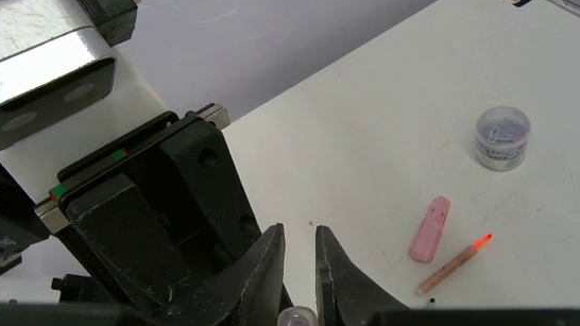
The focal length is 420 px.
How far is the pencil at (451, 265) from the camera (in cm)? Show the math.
Real size ≈ 10.8 cm
Edges: (417, 294), (491, 234)
Apparent size = sqrt((491 - 417)^2 + (294 - 234)^2) = 95 px
Distance = focal length * real size / apparent size = 420 * 10.8 / 95 = 47.7 cm
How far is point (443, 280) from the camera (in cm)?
45.7
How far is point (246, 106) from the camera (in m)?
0.736
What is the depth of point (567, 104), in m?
0.528
